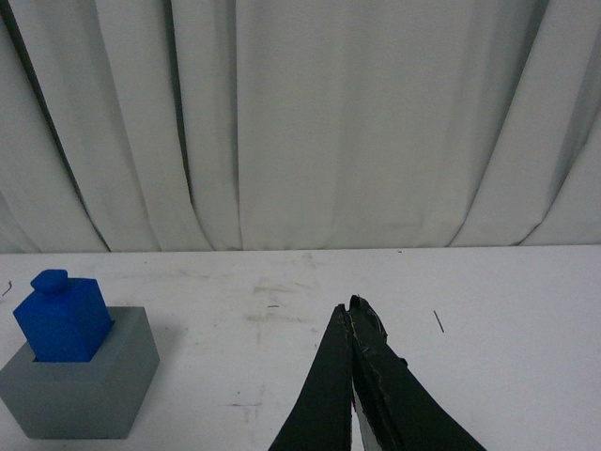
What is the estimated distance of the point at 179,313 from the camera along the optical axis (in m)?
0.482

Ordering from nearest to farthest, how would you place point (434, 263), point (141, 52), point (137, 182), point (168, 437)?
point (168, 437)
point (141, 52)
point (137, 182)
point (434, 263)

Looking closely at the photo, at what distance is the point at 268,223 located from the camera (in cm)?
56.3

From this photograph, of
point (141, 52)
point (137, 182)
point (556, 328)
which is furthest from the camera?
point (137, 182)

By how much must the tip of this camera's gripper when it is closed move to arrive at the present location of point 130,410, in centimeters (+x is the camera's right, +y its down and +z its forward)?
(-16.7, 14.5, 24.3)

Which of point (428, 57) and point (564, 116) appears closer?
point (428, 57)

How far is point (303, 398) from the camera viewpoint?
0.222 feet

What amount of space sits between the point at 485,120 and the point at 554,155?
0.368 ft

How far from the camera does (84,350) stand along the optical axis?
30.7 centimetres

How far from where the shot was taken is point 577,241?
23.94 inches

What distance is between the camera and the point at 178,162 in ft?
1.566

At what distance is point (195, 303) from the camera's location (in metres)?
0.498

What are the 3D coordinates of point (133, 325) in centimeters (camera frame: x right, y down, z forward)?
(-15.9, 9.1, 35.2)

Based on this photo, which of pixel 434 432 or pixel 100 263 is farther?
pixel 100 263

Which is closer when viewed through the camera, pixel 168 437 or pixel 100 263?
pixel 168 437

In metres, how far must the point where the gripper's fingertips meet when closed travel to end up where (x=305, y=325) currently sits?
0.375

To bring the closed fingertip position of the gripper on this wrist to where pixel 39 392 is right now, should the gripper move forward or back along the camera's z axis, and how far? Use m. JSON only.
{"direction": "forward", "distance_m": 0.202}

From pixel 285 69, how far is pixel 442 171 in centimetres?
25.2

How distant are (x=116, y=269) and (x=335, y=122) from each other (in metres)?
0.389

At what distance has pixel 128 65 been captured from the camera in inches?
16.00

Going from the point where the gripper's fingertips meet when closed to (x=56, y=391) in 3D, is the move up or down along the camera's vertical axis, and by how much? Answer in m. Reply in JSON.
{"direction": "down", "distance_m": 0.109}

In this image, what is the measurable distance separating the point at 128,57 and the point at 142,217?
23.4cm

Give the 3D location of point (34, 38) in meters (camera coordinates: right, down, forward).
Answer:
(-0.286, -0.204, 0.397)

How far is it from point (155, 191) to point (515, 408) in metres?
0.491

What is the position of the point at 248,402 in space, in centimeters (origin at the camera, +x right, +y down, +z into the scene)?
(-5.2, 17.2, 37.0)

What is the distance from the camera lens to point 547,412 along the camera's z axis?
36.1cm

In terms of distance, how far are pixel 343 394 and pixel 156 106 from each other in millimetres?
441
